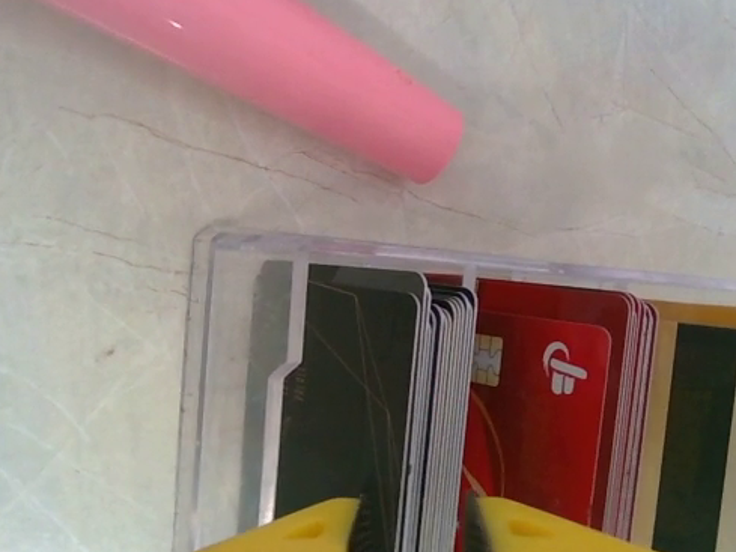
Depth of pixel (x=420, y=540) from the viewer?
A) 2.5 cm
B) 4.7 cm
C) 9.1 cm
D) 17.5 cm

C

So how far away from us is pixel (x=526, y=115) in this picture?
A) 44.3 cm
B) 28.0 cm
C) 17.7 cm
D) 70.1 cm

C

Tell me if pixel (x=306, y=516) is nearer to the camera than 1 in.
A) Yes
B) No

B

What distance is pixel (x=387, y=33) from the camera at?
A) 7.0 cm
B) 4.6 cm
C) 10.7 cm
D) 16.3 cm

D

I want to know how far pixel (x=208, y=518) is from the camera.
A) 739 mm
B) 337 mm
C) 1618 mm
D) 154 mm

D

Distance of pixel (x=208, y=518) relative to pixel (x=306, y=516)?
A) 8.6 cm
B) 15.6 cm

A

